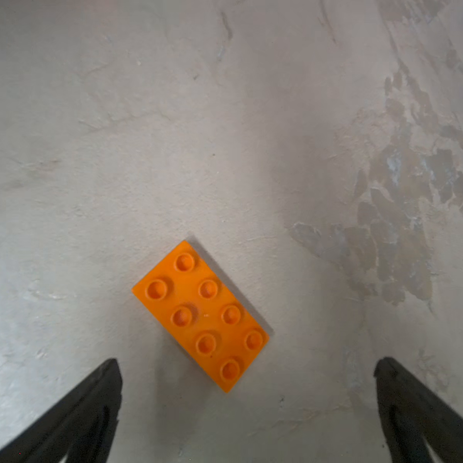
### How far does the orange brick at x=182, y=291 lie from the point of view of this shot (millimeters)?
Somewhere near 123 millimeters.

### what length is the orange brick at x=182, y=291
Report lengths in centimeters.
It's about 6.3 centimeters long.

